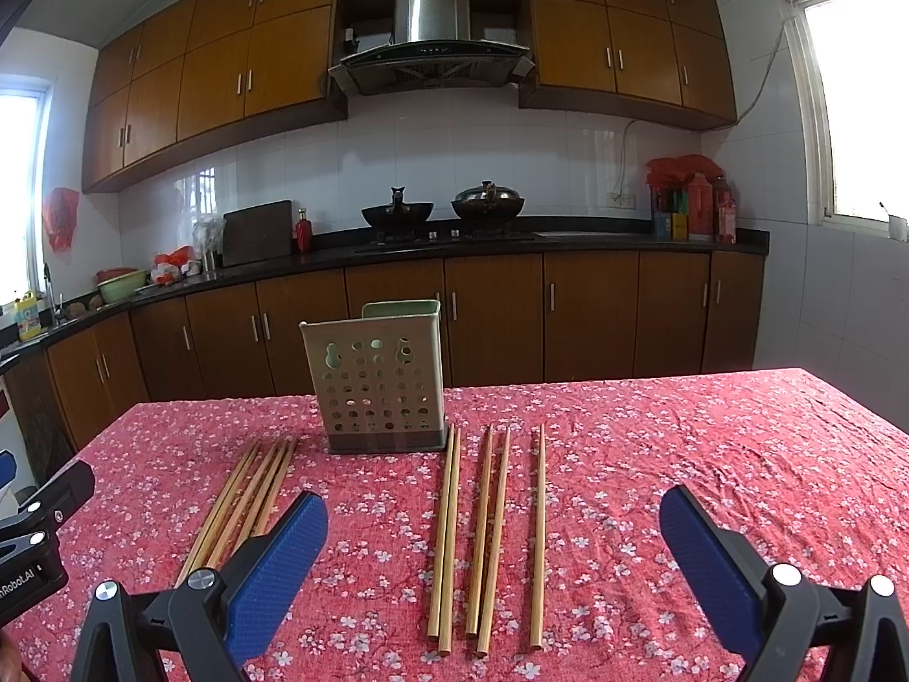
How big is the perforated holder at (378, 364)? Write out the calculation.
Real size ≈ 15.5 cm
Edges: (369, 303), (377, 453)
Size in the image = √((377 − 369)² + (453 − 303)²) = 150 px
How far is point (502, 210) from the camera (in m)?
1.57
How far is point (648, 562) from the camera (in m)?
0.25
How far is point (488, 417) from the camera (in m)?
0.47
